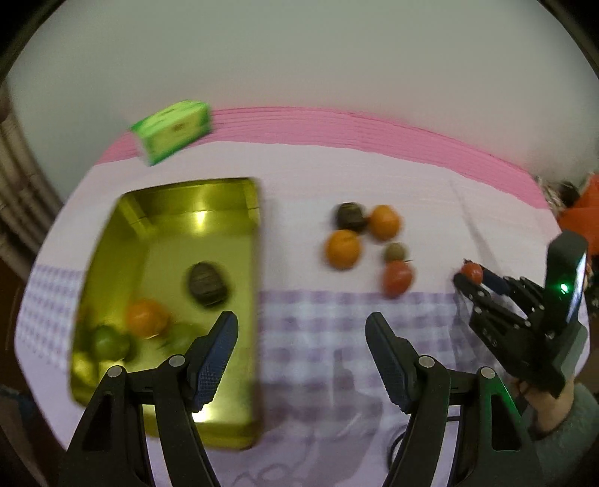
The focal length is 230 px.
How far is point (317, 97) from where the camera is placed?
15.59 inches

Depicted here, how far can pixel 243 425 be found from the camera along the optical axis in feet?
0.468

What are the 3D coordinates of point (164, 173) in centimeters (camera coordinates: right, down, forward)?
(-20.8, -12.2, 29.3)

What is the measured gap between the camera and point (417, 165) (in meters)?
0.339

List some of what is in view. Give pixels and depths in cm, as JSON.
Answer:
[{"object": "dark fruit", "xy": [207, 283], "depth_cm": 18.1}, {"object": "green carton", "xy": [172, 129], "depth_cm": 29.2}, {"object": "checked cloth", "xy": [318, 337], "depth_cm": 18.8}, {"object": "gold tin box", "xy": [112, 232], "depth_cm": 19.1}, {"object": "small brownish fruit", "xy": [394, 253], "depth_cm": 21.6}, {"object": "red tomato", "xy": [398, 278], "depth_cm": 19.5}]

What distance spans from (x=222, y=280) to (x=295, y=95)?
1.337 ft

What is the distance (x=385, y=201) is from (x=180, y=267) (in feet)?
0.847

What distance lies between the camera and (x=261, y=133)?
13.96 inches

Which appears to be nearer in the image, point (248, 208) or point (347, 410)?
point (347, 410)

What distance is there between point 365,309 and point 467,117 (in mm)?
533

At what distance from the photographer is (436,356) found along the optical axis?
7.00 inches

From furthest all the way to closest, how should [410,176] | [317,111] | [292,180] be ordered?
1. [317,111]
2. [410,176]
3. [292,180]

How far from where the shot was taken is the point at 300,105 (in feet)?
1.354

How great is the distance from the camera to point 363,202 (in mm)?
278

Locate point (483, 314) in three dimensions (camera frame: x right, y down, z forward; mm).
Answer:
(158, 53, 148)

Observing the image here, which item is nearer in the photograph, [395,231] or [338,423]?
[338,423]

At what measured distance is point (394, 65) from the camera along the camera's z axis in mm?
315

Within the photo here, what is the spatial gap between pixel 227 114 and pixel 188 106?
0.355ft
